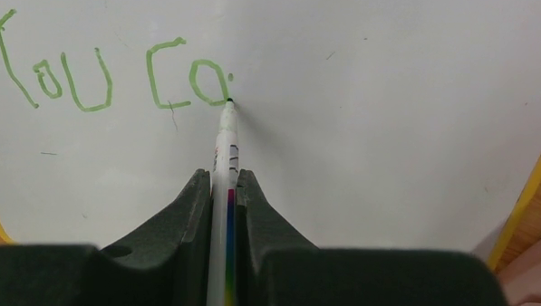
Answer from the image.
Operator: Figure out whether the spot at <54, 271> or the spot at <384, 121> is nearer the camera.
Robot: The spot at <54, 271> sits closer.
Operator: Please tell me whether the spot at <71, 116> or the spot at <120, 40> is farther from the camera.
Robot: I'd go with the spot at <71, 116>.
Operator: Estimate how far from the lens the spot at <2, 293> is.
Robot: 3.1 cm, roughly.
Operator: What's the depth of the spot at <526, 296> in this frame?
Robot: It's roughly 19.6 cm from the lens.
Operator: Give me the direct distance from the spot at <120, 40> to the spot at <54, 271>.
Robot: Roughly 17.2 cm.
